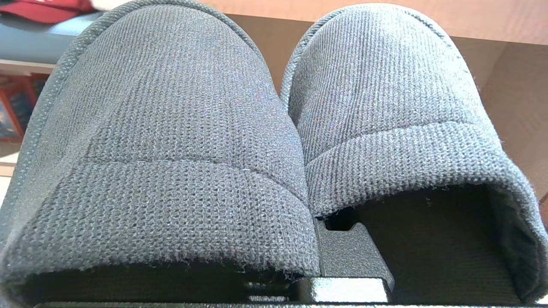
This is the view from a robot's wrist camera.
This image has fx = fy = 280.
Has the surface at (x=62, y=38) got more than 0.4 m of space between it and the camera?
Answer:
Yes
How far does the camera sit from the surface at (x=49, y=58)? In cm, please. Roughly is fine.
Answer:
72 cm
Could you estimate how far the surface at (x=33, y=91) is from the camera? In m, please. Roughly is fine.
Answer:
1.00 m
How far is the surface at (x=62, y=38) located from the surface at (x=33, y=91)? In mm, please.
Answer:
458 mm
